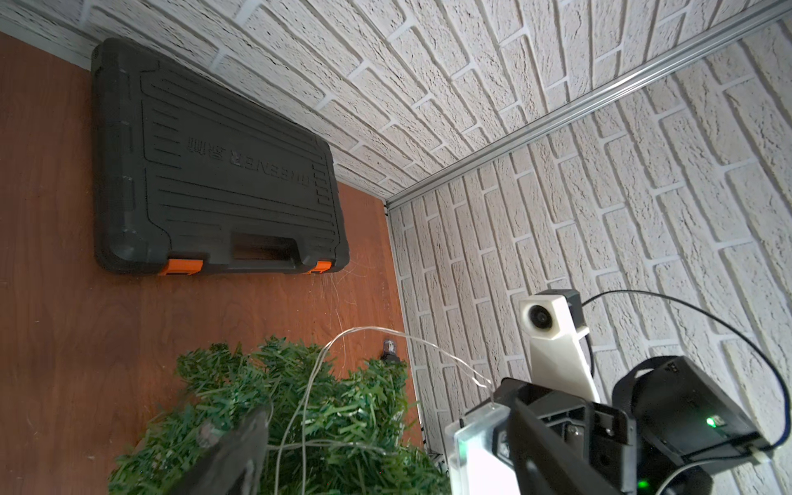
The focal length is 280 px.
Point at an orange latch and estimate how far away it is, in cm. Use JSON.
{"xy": [180, 267], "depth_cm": 33.9}
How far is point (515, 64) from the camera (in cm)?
52.1
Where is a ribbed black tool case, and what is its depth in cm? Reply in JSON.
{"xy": [215, 188], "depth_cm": 38.5}
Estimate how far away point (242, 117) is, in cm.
44.9
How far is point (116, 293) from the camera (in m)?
0.33
